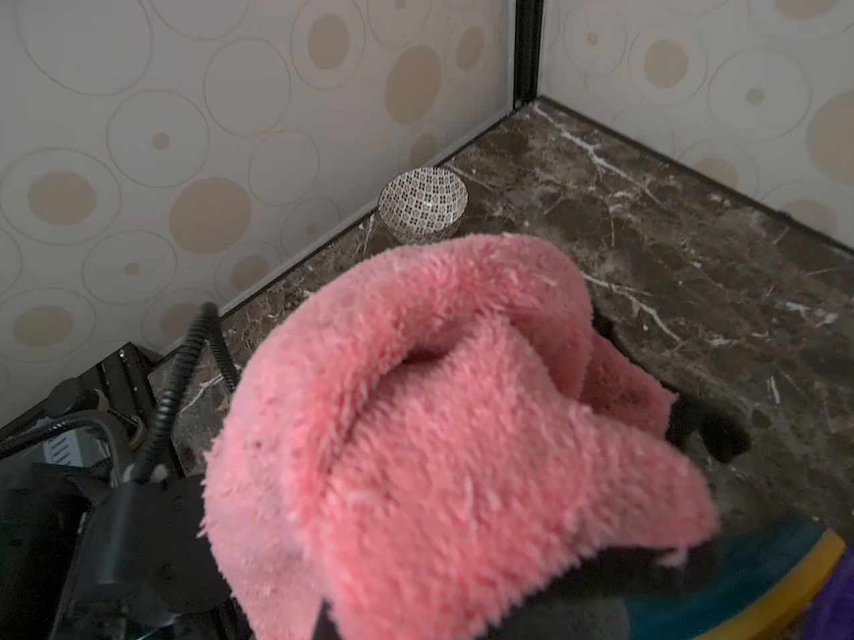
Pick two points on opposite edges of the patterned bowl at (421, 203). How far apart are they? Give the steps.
Actual span ~ 11.8 cm
Edge pixels: (378, 205), (467, 205)
Apparent span = 467 - 378 = 89 px
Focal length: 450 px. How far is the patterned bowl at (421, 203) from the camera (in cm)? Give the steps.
Distance = focal length * actual span / apparent span = 450 * 11.8 / 89 = 59.7 cm
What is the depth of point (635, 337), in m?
0.485
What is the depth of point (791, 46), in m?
0.471
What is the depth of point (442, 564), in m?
0.060
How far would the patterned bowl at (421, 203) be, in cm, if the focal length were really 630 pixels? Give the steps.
Distance = focal length * actual span / apparent span = 630 * 11.8 / 89 = 83.5 cm
